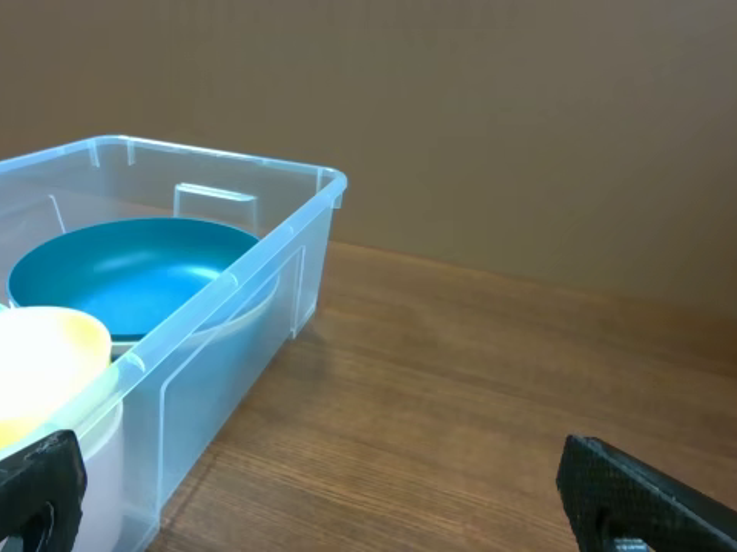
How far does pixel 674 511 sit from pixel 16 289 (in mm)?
403

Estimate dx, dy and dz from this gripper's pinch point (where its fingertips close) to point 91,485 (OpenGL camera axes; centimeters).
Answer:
(-10.4, -4.9, -9.6)

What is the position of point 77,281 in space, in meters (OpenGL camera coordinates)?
(-0.251, -0.005, -0.411)

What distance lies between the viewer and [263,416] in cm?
35.8

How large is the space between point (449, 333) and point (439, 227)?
0.171m

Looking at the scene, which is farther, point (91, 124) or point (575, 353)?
point (91, 124)

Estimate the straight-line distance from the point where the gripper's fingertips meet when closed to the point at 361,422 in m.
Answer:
0.279

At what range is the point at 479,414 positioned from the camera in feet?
1.269

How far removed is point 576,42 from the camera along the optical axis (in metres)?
0.500

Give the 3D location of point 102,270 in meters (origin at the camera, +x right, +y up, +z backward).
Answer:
(-0.238, 0.005, -0.429)

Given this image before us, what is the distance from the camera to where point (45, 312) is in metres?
0.217

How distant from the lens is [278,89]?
0.589 meters

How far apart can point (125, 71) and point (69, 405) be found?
1.968 ft

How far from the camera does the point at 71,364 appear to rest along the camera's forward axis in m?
0.196

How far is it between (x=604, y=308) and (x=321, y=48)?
16.90 inches

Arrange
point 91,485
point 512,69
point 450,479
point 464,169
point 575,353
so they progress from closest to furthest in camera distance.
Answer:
point 91,485, point 450,479, point 575,353, point 512,69, point 464,169

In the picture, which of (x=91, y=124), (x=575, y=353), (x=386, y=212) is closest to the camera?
(x=575, y=353)

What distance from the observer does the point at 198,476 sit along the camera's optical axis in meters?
0.304

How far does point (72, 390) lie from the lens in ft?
0.601

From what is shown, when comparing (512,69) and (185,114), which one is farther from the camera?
(185,114)

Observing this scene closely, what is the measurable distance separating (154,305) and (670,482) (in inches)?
16.40

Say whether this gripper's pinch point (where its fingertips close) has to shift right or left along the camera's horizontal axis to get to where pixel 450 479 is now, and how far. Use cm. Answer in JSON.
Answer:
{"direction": "right", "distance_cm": 6.0}

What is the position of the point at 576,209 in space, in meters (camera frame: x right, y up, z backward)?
(0.229, 0.074, -0.567)

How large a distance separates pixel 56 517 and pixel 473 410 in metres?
0.344

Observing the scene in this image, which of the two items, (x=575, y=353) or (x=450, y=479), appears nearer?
(x=450, y=479)

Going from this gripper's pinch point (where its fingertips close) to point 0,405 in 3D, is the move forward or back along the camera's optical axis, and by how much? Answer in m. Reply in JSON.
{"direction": "forward", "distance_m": 0.076}

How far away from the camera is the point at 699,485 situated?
0.351m
